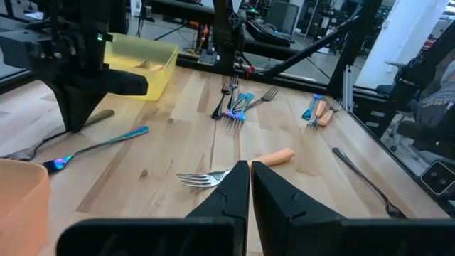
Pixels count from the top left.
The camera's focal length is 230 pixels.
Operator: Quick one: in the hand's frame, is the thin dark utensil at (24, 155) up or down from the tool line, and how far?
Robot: Shift 7.0 cm down.
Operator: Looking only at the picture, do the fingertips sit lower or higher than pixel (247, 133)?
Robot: In the picture, the fingertips appear lower than pixel (247, 133).
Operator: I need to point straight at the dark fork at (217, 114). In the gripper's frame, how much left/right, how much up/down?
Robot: Shift 3.7 cm to the left and 7.5 cm down.
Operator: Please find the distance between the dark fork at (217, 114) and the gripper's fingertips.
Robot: 37.1 cm away.
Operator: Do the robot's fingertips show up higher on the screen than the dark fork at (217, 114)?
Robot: No.
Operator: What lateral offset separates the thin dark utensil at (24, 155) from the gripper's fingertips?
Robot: Something like 26.4 cm to the left.
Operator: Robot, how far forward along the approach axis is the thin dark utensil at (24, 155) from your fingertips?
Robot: 15.7 cm in the pointing direction.
